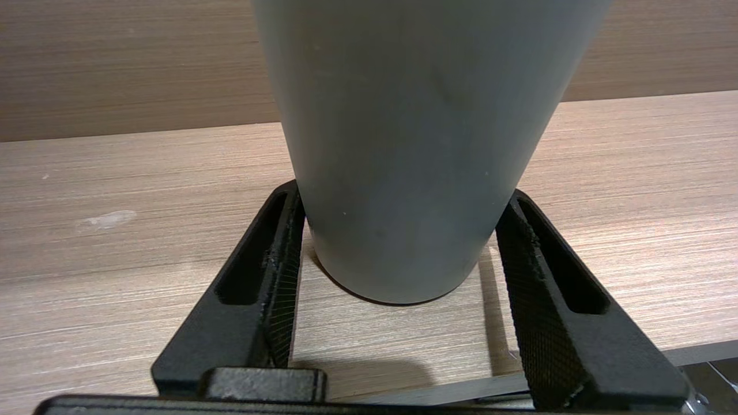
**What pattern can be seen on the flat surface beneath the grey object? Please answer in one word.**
Woodgrain

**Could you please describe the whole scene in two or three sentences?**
A smooth, grey, tapered cylindrical object, which looks like a cup or tumbler, stands on a light wood-grain surface between two black gripper fingers. A darker brown wood-grain panel rises behind it. Past the front edge of the surface, a small part of a darker area is visible at the lower right.

**In this picture, how far from the camera is pixel (262, 193)? (in millimetres)**
Around 159 mm

**What's the depth to the wooden shelf at pixel (116, 230)? (in millimetres)**
Around 143 mm

